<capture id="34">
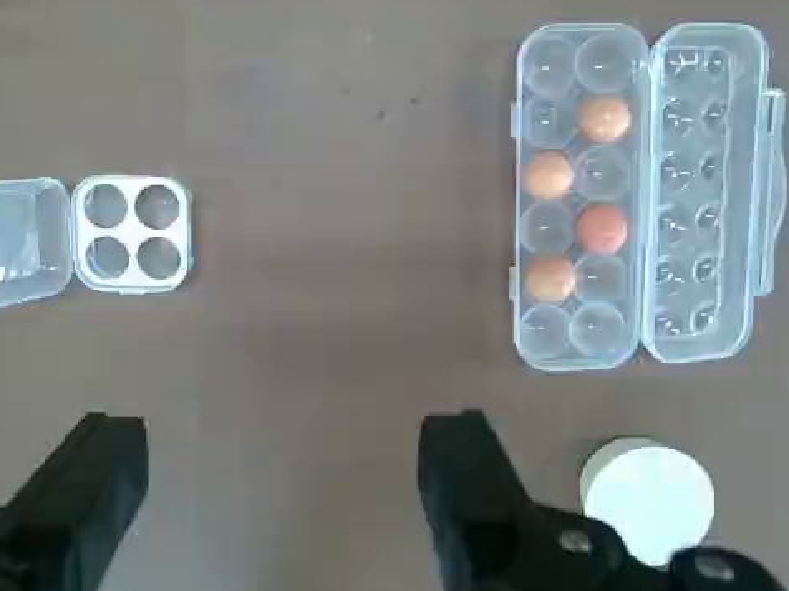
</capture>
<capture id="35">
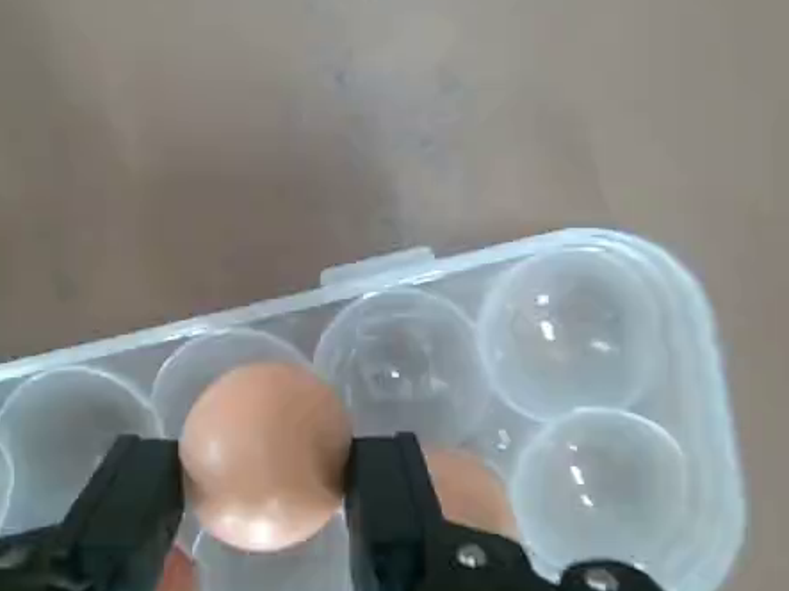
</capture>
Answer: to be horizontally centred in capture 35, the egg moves right.
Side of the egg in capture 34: right.
